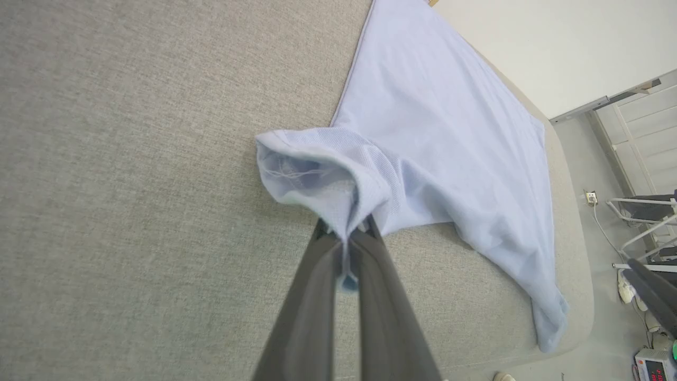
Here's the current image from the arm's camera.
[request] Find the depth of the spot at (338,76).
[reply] Depth: 22.1cm.
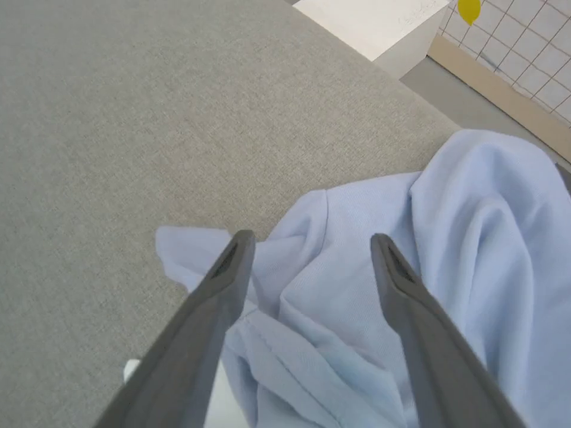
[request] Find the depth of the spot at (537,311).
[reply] Depth: 16.1cm.
